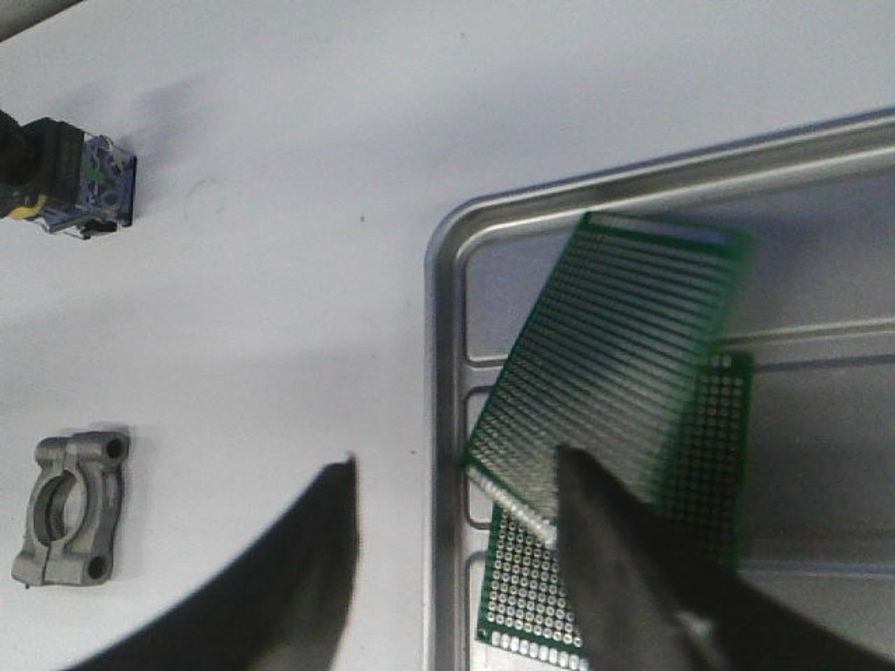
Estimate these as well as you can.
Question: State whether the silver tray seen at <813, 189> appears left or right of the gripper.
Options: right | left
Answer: right

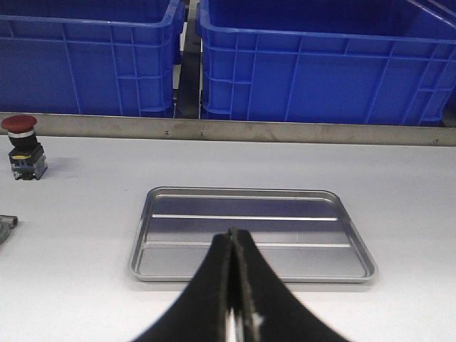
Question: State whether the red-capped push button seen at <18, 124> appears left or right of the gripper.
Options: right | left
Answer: left

